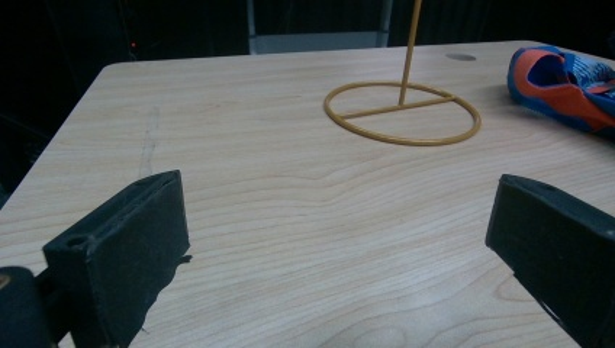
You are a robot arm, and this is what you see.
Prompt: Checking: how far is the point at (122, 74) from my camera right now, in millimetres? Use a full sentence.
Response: The point at (122, 74) is at a depth of 425 millimetres.

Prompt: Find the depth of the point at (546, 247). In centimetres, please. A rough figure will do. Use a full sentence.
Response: From the viewpoint of this photo, the point at (546, 247) is 7 centimetres away.

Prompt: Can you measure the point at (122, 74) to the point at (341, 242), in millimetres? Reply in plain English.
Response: Straight-line distance, the point at (122, 74) to the point at (341, 242): 405 millimetres.

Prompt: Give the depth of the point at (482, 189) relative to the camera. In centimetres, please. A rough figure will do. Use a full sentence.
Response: Looking through the camera, the point at (482, 189) is about 22 centimetres away.

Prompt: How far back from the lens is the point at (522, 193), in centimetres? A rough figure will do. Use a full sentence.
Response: The point at (522, 193) is at a depth of 8 centimetres.

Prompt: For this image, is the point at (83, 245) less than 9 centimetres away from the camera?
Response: yes

